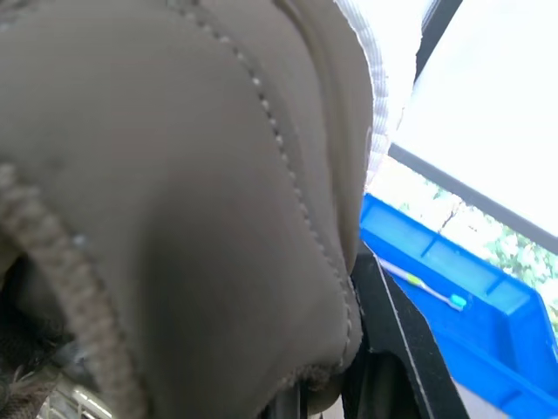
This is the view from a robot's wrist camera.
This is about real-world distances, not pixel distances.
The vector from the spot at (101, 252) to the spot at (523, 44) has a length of 81.1 centimetres.
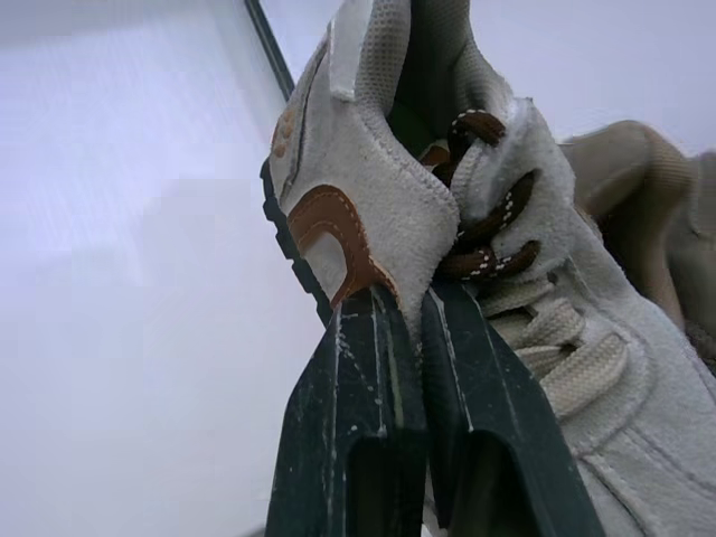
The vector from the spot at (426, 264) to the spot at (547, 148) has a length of 3.4 centimetres.
